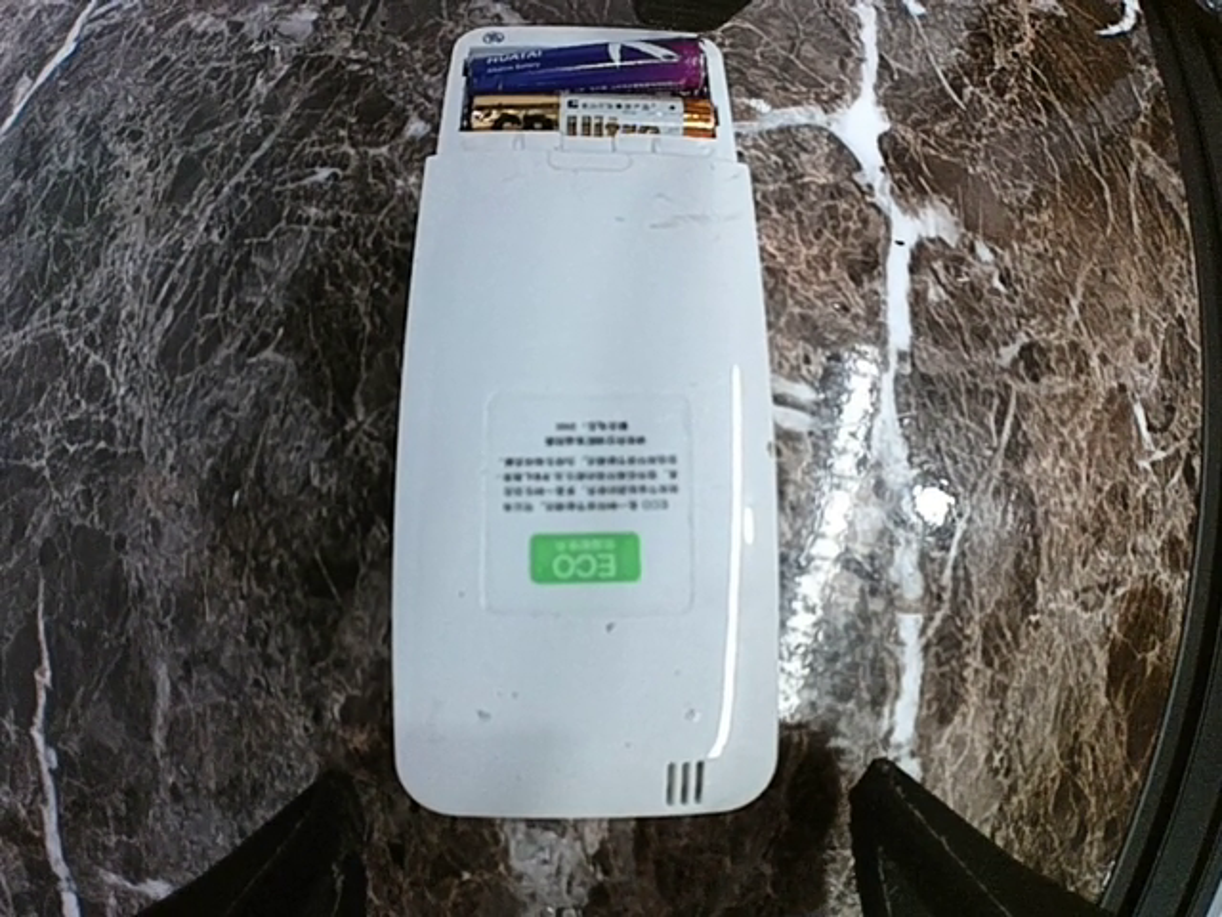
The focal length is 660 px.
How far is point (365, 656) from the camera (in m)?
0.100
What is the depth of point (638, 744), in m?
0.083
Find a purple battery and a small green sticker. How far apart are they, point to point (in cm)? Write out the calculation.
Purple battery: pixel (669, 65), depth ≈ 10.1 cm
Small green sticker: pixel (562, 558), depth ≈ 8.7 cm
Offset in the image plane ≈ 8.5 cm
Depth offset = 10.1 − 8.7 = 1.4 cm
Distance = √(offset in the image plane² + depth offset²) = √(8.5² + 1.4²) = 8.6 cm
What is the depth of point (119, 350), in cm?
10.6
